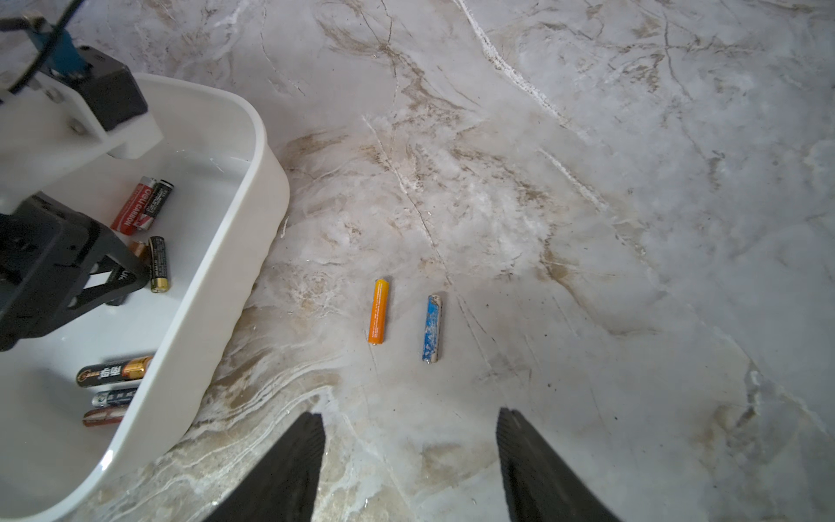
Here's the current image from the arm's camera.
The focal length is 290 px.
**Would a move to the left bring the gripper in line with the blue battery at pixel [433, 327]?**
No.

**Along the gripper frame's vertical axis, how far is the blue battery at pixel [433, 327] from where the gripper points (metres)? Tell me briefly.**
Move the gripper 0.041 metres down.

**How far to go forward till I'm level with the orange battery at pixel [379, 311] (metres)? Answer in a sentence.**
To be level with the orange battery at pixel [379, 311], the gripper must still advance 0.108 metres.

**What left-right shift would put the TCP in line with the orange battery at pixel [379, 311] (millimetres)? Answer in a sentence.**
To line the gripper up with the orange battery at pixel [379, 311], it needs to move 25 millimetres to the left.

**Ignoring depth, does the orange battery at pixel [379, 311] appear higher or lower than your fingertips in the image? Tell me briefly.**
The orange battery at pixel [379, 311] is higher in the image.

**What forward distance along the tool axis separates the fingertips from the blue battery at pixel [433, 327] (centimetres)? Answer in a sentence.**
The along-axis distance from the fingertips to the blue battery at pixel [433, 327] works out to 9.8 centimetres.

